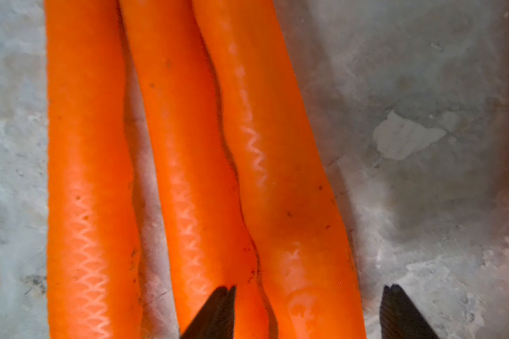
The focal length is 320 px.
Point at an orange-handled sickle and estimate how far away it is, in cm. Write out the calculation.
Position in the image: (291, 213)
Opposite edges: (222, 117), (301, 97)
Apparent size = sqrt((301 - 222)**2 + (117 - 97)**2) = 81 px
Actual size ~ 2.1 cm
Distance from the camera = focal length * actual size / apparent size = 320 * 2.1 / 81 = 8.3 cm
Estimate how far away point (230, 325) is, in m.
0.094
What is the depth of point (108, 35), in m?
0.079
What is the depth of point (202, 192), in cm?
8.8
